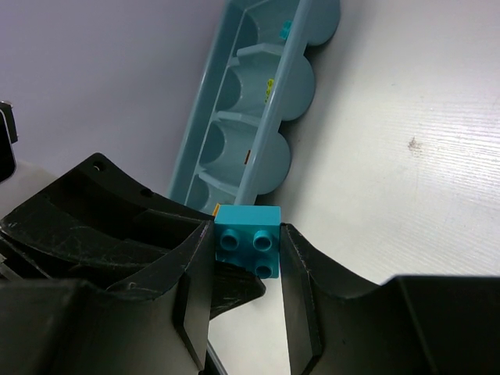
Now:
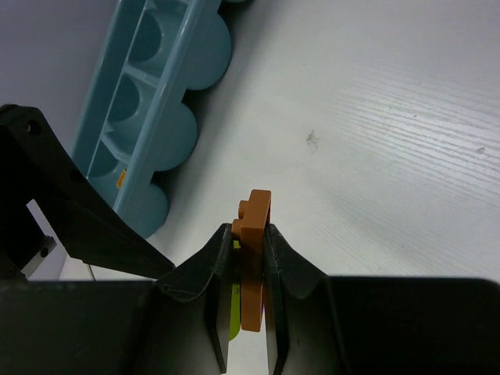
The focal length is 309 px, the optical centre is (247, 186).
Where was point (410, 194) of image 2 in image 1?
out of view
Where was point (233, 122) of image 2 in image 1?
[326, 145]
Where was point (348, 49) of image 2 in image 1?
[437, 64]
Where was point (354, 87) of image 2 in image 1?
[450, 94]
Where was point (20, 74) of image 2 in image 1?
[129, 131]
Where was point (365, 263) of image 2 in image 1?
[498, 246]
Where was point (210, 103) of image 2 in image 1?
[299, 133]
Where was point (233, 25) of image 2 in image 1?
[313, 65]
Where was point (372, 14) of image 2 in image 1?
[456, 32]
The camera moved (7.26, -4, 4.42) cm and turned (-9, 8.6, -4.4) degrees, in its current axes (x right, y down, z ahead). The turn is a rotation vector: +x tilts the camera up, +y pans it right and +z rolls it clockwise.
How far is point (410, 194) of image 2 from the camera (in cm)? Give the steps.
Match in image 1: out of view, so can't triangulate
Depth: about 23.4 cm
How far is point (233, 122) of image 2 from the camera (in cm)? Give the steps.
Match in image 1: (326, 145)
Lens distortion: small
With the camera's turn undone = (326, 145) rotated by (9, -8.6, 4.4) degrees = (285, 101)
Disparity in x = 285 - 233 = 52 px
Pixels from centre = 285 - 247 = 38 px
Depth = (focal length * move right - pixels from centre * move ahead) / disparity = (309 * 7.26 - 38 * 4.42) / 52 = (2243.34 - 167.96) / 52 = 2075.38 / 52 = 39.9 cm
